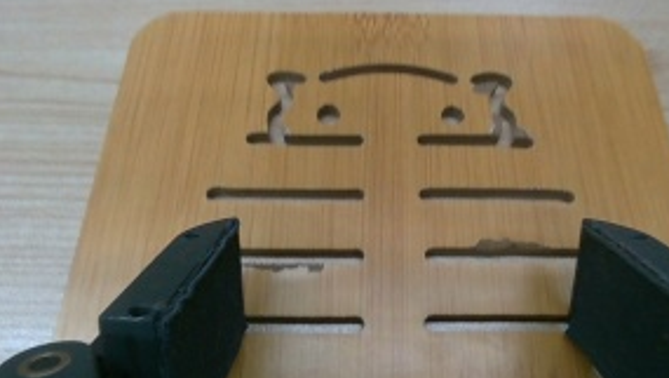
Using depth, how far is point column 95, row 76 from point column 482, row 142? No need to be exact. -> 4 inches.
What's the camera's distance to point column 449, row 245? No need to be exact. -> 5 inches.
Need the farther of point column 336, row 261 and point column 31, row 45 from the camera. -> Point column 31, row 45.
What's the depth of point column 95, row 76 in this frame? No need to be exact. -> 6 inches.
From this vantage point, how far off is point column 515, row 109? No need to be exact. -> 5 inches.
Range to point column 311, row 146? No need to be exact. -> 5 inches.
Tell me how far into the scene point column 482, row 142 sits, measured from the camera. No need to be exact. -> 5 inches.
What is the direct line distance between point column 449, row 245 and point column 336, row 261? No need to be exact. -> 1 inch.
